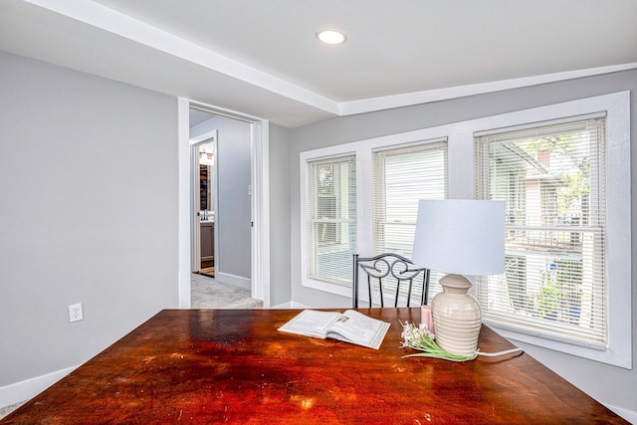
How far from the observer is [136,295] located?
2.56m

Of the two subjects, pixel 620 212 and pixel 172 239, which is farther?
pixel 172 239

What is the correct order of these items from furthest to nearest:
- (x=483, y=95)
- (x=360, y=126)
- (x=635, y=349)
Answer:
(x=360, y=126), (x=483, y=95), (x=635, y=349)

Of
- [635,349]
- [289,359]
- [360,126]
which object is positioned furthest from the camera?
[360,126]

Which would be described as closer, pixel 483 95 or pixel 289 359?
pixel 289 359

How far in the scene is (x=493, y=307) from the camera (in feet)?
7.92

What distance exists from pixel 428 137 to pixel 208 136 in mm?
3263

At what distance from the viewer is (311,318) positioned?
150 centimetres

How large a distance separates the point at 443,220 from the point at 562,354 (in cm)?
172

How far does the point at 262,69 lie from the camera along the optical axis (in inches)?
96.7

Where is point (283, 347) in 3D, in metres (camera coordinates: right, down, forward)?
(-0.13, 0.51, 1.22)

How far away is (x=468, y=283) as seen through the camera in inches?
47.0

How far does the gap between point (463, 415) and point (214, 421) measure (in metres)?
0.63

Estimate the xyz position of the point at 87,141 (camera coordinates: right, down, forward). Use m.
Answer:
(-1.65, -0.50, 2.32)

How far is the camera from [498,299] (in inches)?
94.1

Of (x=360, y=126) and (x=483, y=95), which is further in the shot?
(x=360, y=126)

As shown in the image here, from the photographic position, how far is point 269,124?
143 inches

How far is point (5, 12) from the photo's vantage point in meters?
1.58

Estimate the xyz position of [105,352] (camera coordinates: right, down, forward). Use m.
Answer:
(-0.77, 0.51, 1.17)

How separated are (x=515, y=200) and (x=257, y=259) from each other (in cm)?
251

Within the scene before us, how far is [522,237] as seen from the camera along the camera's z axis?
2.30 metres

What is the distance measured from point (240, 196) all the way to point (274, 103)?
165 cm

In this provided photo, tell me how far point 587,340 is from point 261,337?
2.04 metres
